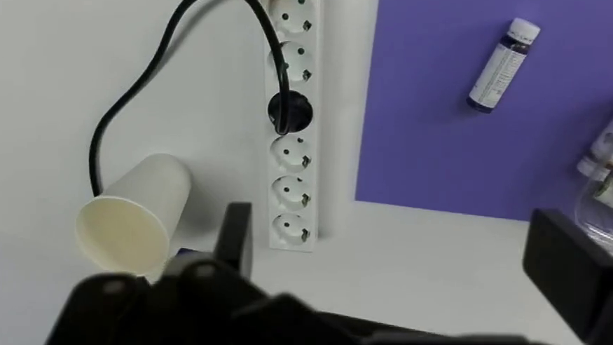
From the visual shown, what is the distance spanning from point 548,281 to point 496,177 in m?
0.372

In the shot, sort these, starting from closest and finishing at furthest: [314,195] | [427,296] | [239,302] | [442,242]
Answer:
[239,302] → [314,195] → [442,242] → [427,296]

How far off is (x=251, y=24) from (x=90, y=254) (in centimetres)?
26.0

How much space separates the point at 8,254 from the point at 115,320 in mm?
645

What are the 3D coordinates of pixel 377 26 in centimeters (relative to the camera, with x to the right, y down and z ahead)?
(6.1, -12.7, 44.6)

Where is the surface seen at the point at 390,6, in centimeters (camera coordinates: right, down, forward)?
(7.1, -14.1, 43.7)

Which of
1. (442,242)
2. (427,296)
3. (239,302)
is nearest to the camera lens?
(239,302)

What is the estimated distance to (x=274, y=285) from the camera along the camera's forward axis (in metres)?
0.610

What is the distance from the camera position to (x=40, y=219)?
605 mm

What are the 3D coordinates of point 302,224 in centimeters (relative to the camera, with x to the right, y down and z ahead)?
(-0.5, 5.3, 52.8)

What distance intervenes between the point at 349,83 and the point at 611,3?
0.219 m

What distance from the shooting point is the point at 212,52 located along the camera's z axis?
0.476m

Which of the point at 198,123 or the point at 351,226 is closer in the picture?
the point at 198,123

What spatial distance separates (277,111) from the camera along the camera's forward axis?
0.449 meters

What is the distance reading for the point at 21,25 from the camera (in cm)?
48.7

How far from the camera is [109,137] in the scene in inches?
21.13

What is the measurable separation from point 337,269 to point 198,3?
1.050 feet

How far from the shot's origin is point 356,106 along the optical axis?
1.592 ft

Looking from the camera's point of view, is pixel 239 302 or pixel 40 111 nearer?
pixel 239 302

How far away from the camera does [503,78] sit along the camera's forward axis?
0.430 m

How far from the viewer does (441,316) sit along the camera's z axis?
1.963 feet

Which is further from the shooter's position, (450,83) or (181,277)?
(450,83)

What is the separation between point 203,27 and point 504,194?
330 mm
